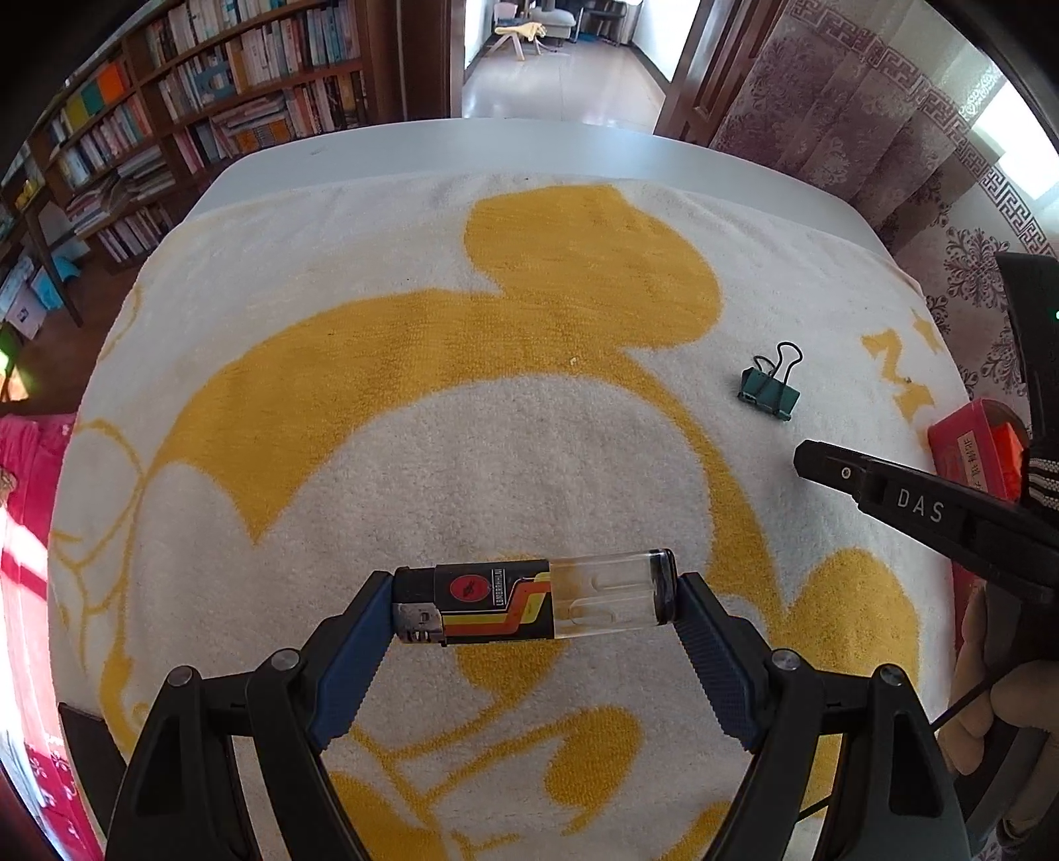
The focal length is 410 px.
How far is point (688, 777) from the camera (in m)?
0.122
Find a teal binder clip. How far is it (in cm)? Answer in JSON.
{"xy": [759, 387], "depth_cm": 18.7}
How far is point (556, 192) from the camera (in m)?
0.225
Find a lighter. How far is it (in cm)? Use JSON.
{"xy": [538, 599], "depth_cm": 10.6}
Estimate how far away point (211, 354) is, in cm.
16.8
